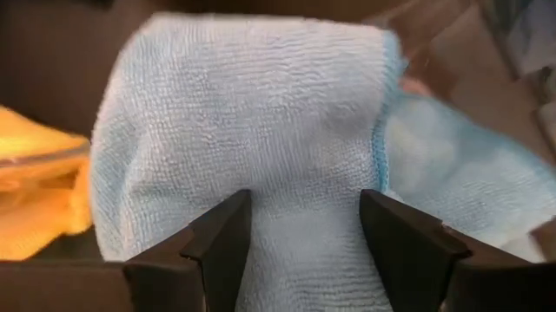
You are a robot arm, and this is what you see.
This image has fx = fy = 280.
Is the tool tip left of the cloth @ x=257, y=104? no
